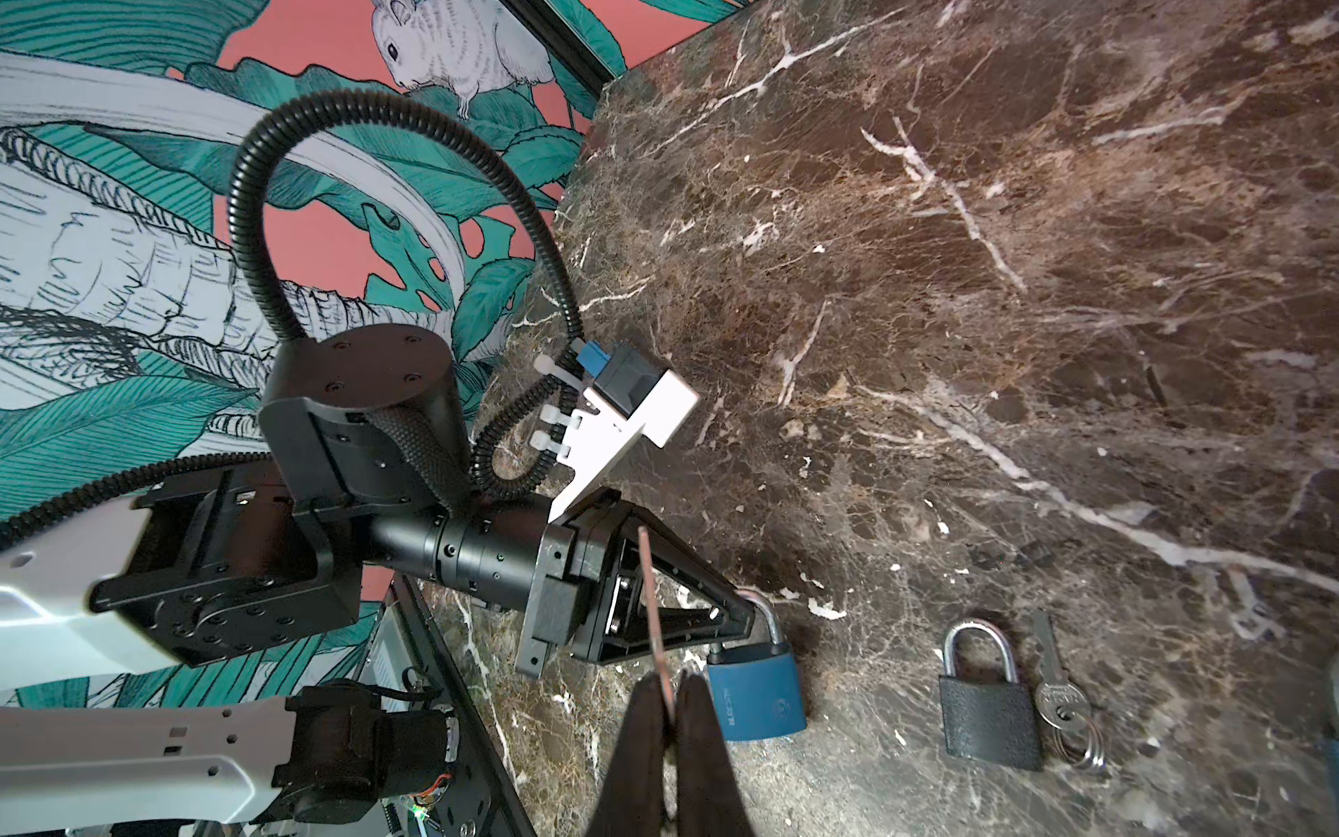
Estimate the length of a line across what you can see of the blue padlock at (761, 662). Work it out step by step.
Physical size ≈ 4.4 cm
Opposite edges: (707, 676), (793, 655)
Size in pixels = √((793 - 707)² + (676 - 655)²) = 89 px
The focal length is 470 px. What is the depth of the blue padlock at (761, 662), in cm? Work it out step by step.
Distance from the camera = focal length · physical size / size in pixels = 470 · 4.4 / 89 = 23.2 cm
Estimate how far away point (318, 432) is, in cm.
18.0
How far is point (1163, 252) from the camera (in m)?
0.199
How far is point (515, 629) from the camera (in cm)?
44.6
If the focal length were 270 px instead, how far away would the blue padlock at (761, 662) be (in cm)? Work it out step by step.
Distance from the camera = focal length · physical size / size in pixels = 270 · 4.4 / 89 = 13.3 cm
